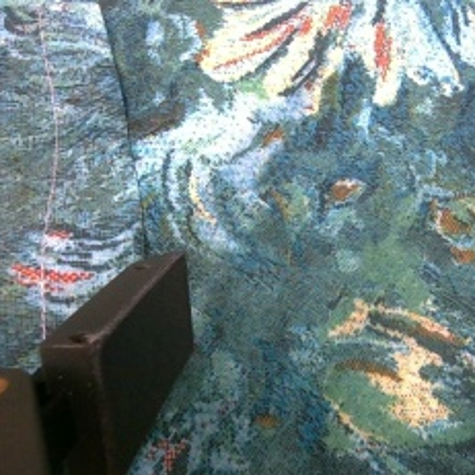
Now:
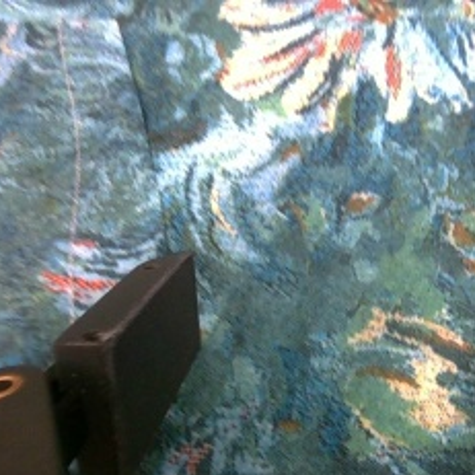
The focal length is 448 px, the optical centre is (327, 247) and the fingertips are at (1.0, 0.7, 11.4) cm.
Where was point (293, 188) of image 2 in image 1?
[275, 174]
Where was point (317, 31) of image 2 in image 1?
[303, 6]
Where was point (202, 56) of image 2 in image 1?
[182, 36]
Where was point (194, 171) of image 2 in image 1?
[171, 158]
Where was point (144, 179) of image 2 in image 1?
[123, 167]
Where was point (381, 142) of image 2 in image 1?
[367, 127]
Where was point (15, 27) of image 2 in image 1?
out of view
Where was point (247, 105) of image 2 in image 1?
[227, 87]
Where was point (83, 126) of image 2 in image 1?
[62, 113]
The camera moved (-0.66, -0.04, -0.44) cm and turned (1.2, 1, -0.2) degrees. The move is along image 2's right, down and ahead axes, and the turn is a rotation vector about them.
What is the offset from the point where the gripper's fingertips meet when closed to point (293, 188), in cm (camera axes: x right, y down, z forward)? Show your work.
Same point in image 1: (275, 174)
Lens distortion: small
With the camera's turn undone = (275, 174) rotated by (-1.2, -1, 0.2) degrees = (267, 183)
Disparity in x = 267 - 293 = -26 px
Pixels from centre = 267 - 327 = -60 px
Depth = (focal length * move right - pixels from centre * move ahead) / disparity = (448 * (-0.66) - (-60) * (-0.44)) / (-26) = (-295.68 - 26.4) / (-26) = -322.08 / (-26) = 12.4 cm
Right of the camera = (x - centre x) * depth / focal length = (293 - 327) * 12.4 / 448 = -0.9 cm
Down from the camera = (y - centre y) * depth / focal length = (188 - 247) * 12.4 / 448 = -1.6 cm
From the fingertips = (right, down, depth) - fingertips = (-0.9, -1.6, 12.4) - (1.0, 0.7, 11.4) = (-1.9, -2.3, 1.0) cm
Is that point where the fingertips would close? no
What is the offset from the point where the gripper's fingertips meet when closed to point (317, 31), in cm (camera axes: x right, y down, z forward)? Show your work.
Same point in image 1: (303, 6)
Lens distortion: small
With the camera's turn undone = (303, 6) rotated by (-1.2, -1, 0.2) degrees = (296, 18)
Disparity in x = 296 - 317 = -21 px
Pixels from centre = 296 - 327 = -31 px
Depth = (focal length * move right - pixels from centre * move ahead) / disparity = (448 * (-0.66) - (-31) * (-0.44)) / (-21) = (-295.68 - 13.64) / (-21) = -309.32 / (-21) = 14.7 cm
Right of the camera = (x - centre x) * depth / focal length = (317 - 327) * 14.7 / 448 = -0.3 cm
Down from the camera = (y - centre y) * depth / focal length = (31 - 247) * 14.7 / 448 = -7.1 cm
From the fingertips = (right, down, depth) - fingertips = (-0.3, -7.1, 14.7) - (1.0, 0.7, 11.4) = (-1.3, -7.8, 3.3) cm
Is that point where the fingertips would close? no
